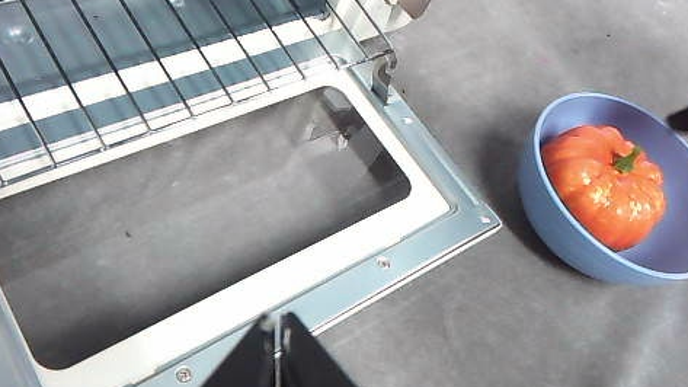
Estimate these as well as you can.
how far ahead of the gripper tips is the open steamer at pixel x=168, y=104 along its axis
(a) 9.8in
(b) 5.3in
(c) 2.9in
(a) 9.8in
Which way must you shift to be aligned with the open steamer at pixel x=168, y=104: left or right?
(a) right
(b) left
(b) left
